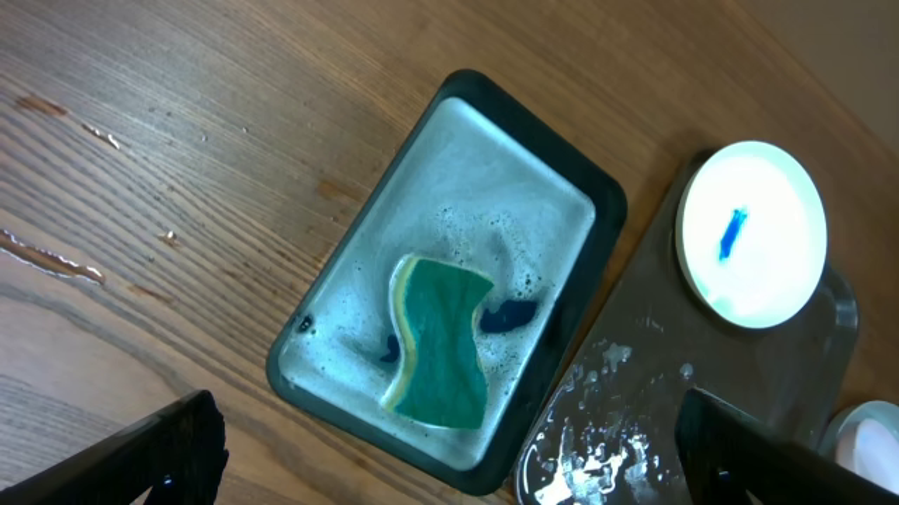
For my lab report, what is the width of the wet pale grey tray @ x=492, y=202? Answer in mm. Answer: roughly 201mm
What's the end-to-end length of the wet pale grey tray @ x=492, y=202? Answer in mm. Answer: I'd say 296mm.
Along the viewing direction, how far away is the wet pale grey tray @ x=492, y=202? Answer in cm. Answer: I'd say 37.8cm.
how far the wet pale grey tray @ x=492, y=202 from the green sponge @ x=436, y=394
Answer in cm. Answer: roughly 15.9cm
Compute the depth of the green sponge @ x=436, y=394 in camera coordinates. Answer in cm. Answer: 32.9cm or so.
